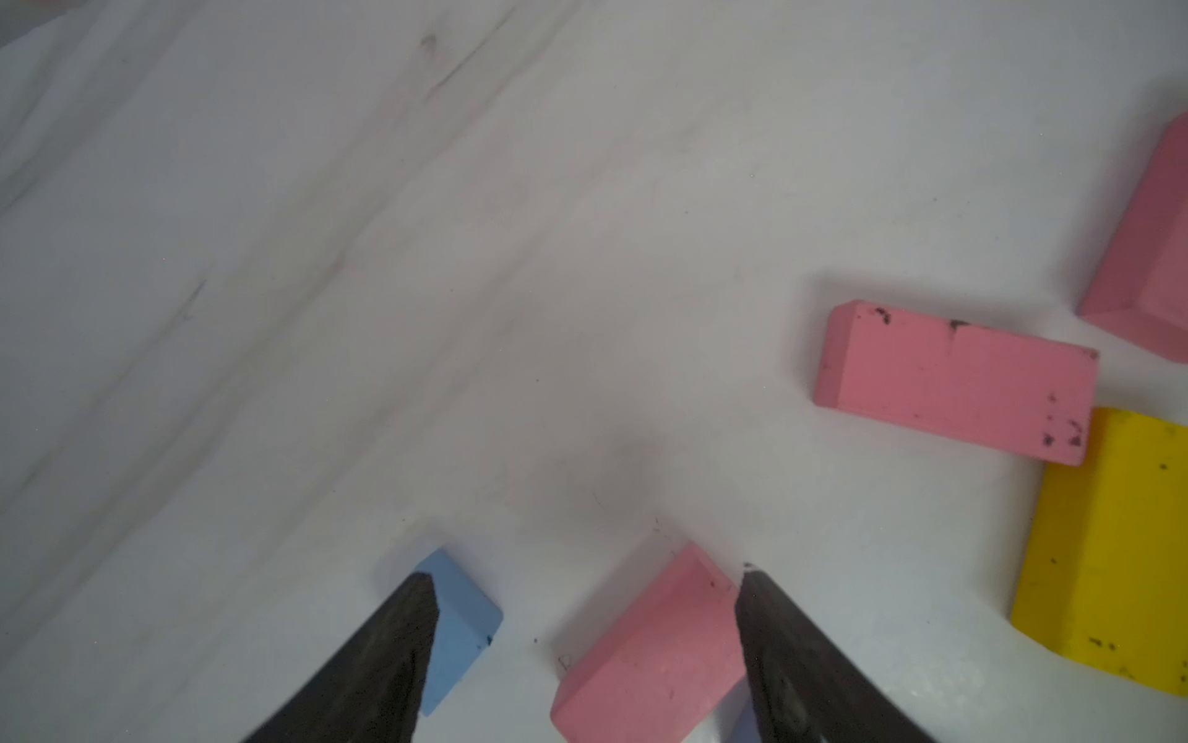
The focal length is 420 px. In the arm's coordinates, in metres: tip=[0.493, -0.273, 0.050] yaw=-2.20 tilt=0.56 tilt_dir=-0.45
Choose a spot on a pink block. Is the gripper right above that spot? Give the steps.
Pink block: pixel (648, 651)
Where the gripper would land: (602, 543)
Offset right in the picture ~ 0.014 m
Offset up in the picture ~ -0.022 m
Picture right, in the arm's axes = (cos(yaw), sin(yaw)) = (cos(-2.20), sin(-2.20)) = (-0.589, -0.808)
Picture up, in the arm's axes = (-sin(yaw), cos(yaw)) = (0.808, -0.589)
Move = offset right * picture right + offset up * picture up = 0.014 * (-0.589, -0.808) + (-0.022) * (0.808, -0.589) = (-0.026, 0.002) m
New position = tip + move = (0.493, -0.273) + (-0.026, 0.002) = (0.467, -0.271) m
Length of the move = sqrt((-0.026)**2 + 0.002**2) = 0.026 m
Lined up (within 0.02 m)? 0.026 >= 0.02, so no
